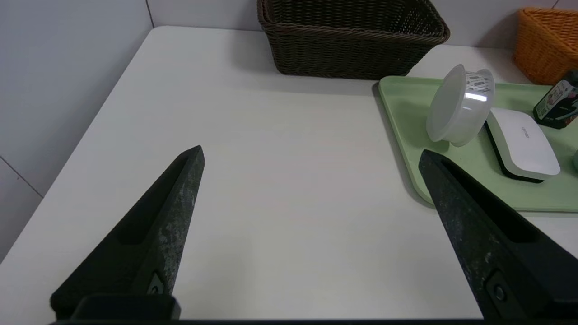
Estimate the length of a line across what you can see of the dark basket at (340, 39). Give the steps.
Real size ≈ 26.3 cm
Edges: (268, 39), (446, 39)
Size in pixels = 446 - 268 = 178 px
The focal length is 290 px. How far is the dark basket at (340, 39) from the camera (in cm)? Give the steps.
Distance = focal length · real size / size in pixels = 290 · 26.3 / 178 = 42.8 cm
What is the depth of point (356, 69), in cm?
48.9
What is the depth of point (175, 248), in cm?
9.0
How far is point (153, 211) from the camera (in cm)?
8.5
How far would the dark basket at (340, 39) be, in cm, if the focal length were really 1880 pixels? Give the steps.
Distance = focal length · real size / size in pixels = 1880 · 26.3 / 178 = 277.8 cm
